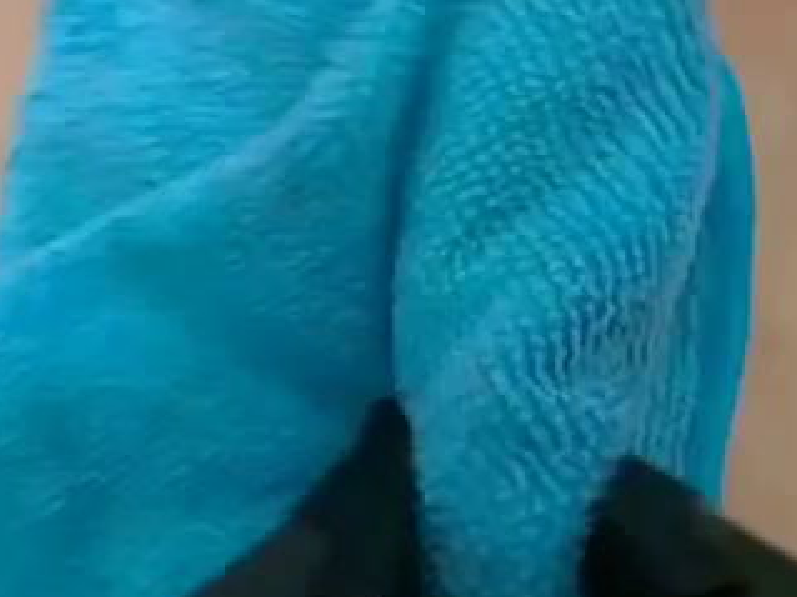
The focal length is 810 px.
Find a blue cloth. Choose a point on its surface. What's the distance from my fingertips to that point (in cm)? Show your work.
Where the fingertips would meet: pixel (467, 454), depth ≈ 11.0 cm
Blue cloth: pixel (381, 166), depth ≈ 10.1 cm
Ahead = object depth - fingertip depth = 10.1 - 11.0 = -0.9 cm
Right of the fingertips ≈ -1.1 cm
Down from the fingertips ≈ -3.7 cm
Straight-line distance = √(ahead² + right² + down²) = √((-0.9)² + (-1.1)² + (-3.7)²) = 4.0 cm
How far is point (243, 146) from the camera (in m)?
0.106
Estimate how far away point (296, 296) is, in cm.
10.3
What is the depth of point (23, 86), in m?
0.121
